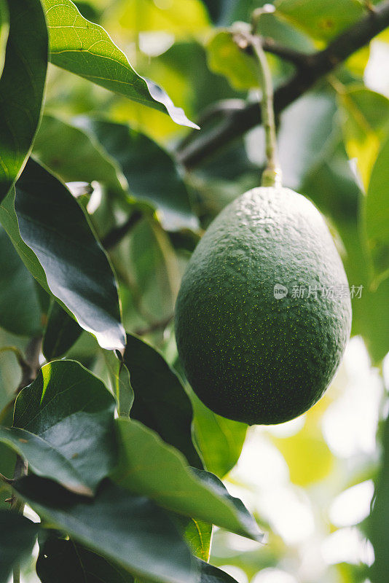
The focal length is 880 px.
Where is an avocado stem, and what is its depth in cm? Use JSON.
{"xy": [267, 117], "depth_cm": 44.7}
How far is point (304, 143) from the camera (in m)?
0.59
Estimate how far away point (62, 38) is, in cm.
35.4
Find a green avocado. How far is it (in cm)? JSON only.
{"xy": [263, 310], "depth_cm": 36.0}
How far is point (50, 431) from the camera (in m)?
0.33
